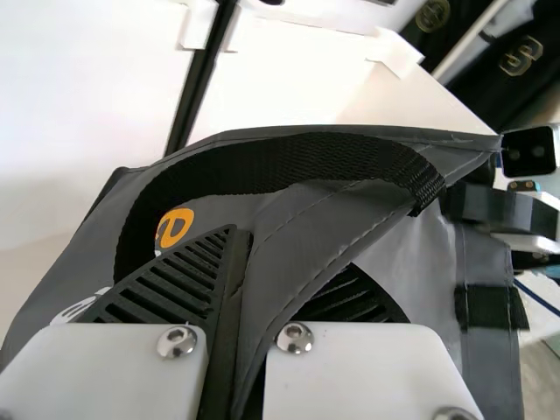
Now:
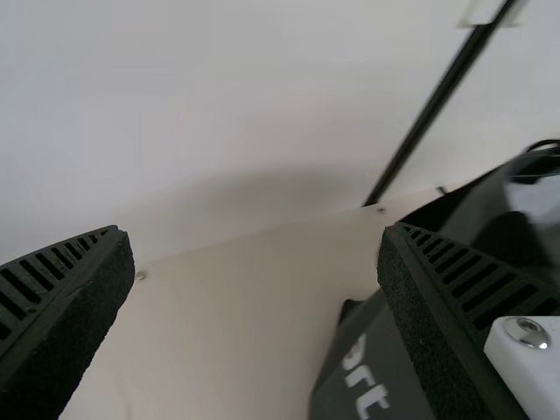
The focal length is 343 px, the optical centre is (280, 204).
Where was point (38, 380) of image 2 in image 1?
on the gripper
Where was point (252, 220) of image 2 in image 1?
[10, 234]
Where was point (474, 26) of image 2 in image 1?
[193, 50]
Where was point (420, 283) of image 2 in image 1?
on the gripper
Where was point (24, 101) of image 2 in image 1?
out of view
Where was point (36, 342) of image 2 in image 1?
on the gripper
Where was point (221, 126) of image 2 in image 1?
out of view
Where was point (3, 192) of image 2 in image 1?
out of view
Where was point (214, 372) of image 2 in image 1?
out of view
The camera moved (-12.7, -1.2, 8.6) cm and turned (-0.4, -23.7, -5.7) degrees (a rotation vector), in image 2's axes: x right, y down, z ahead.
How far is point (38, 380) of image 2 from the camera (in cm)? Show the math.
Same point in image 1: it moves with the camera, so can't triangulate
Depth by eye ≈ 6.8 cm
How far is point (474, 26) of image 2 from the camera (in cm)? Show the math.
Same point in image 1: (193, 50)
Lens distortion: small
With the camera's turn undone = (193, 50) rotated by (0.4, 23.7, 5.7) degrees = (353, 48)
Parallax in x = 353 - 474 = -121 px
Pixels from centre = 353 - 280 = 73 px
Depth = (focal length × move right - pixels from centre × move ahead) / parallax = (343 × (-12.7) - 73 × 8.6) / (-121) = (-4356.1 - 627.8) / (-121) = -4983.9 / (-121) = 41.2 cm
